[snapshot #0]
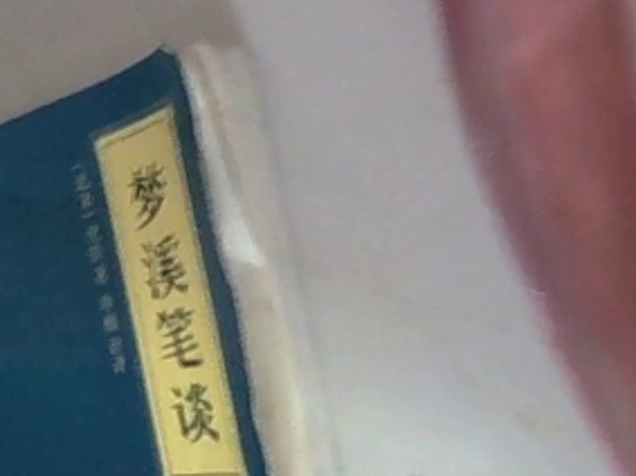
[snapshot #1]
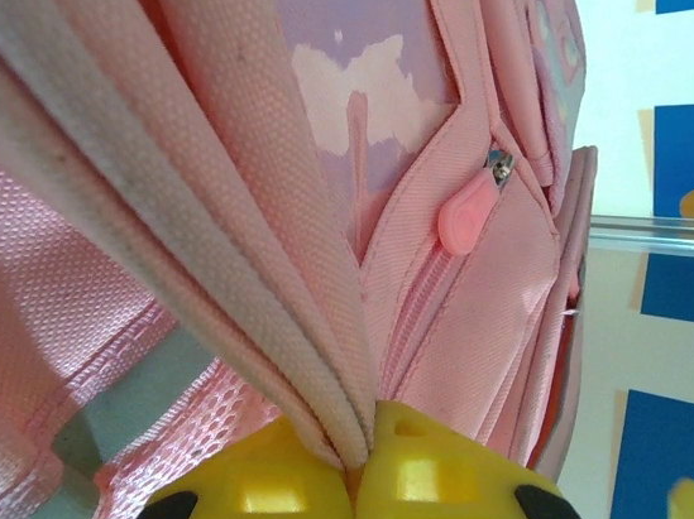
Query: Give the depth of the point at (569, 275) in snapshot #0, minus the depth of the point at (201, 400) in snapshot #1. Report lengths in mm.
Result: 58
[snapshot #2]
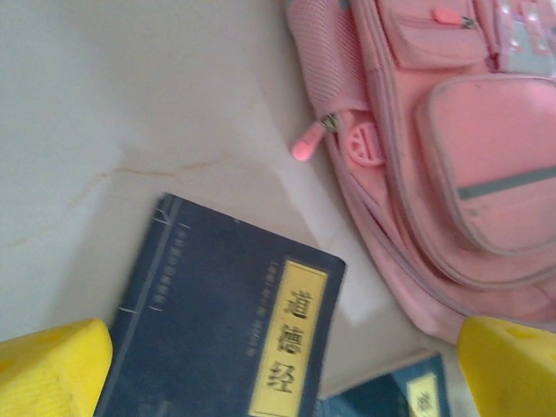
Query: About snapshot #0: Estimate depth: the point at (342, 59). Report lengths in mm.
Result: 214
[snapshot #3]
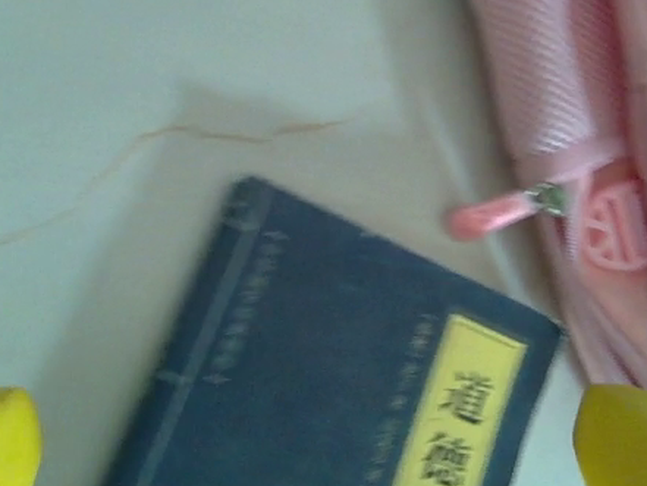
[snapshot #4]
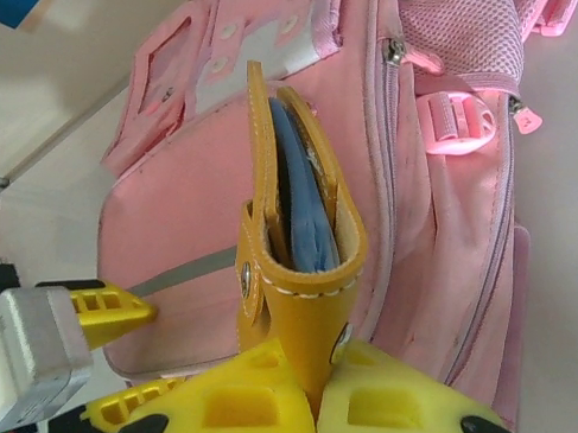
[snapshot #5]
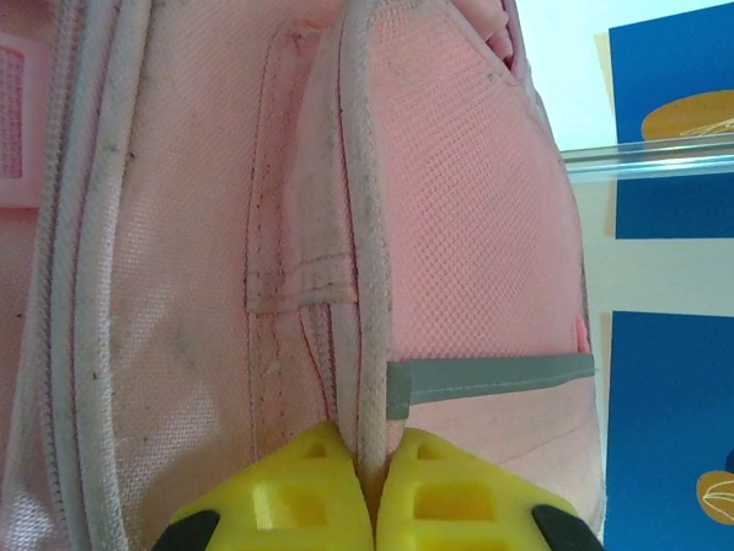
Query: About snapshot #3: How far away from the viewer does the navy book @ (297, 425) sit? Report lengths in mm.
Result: 182
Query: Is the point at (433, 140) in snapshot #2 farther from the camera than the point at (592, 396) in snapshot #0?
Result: Yes
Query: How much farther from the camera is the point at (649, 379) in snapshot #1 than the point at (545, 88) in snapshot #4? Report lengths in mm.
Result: 403
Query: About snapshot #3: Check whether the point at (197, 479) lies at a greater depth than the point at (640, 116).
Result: No
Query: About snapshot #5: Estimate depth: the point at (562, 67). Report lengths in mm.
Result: 586
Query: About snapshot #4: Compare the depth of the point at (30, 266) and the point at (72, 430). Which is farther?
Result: point at (30, 266)
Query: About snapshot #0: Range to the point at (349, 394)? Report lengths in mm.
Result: 216
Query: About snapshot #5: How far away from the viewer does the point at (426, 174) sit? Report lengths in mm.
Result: 108
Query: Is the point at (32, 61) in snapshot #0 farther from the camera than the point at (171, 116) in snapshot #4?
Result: No
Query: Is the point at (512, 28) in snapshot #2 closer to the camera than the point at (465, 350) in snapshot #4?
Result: No
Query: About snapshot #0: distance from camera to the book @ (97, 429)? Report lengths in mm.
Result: 236
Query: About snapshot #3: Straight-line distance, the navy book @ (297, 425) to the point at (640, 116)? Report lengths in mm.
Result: 164
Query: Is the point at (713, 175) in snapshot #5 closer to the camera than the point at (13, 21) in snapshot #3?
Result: No
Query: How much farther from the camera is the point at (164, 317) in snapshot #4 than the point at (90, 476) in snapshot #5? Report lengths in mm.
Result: 205
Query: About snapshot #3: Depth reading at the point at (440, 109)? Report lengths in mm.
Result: 221
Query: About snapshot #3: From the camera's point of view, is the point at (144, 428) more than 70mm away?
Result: Yes
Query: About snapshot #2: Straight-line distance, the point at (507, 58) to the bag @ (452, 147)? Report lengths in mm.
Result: 136
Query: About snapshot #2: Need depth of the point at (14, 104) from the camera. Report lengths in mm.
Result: 168
